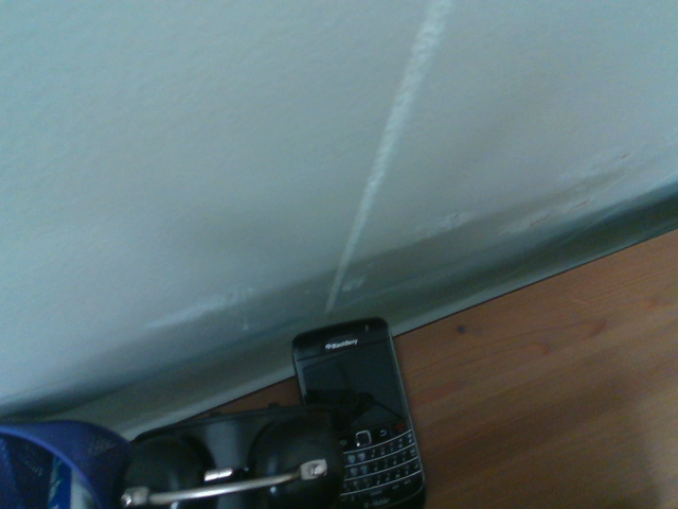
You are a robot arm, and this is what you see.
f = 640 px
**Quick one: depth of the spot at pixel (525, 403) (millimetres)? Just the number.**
352

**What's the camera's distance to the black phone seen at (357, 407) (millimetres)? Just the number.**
338

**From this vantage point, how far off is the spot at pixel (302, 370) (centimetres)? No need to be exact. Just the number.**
34

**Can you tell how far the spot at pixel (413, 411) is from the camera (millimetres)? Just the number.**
347

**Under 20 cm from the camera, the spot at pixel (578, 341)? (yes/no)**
no

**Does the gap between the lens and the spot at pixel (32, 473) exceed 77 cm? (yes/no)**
no

